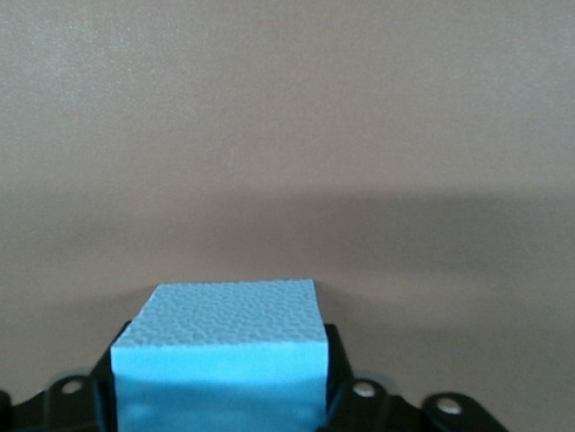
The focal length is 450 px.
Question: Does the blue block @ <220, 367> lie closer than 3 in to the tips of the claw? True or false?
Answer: true

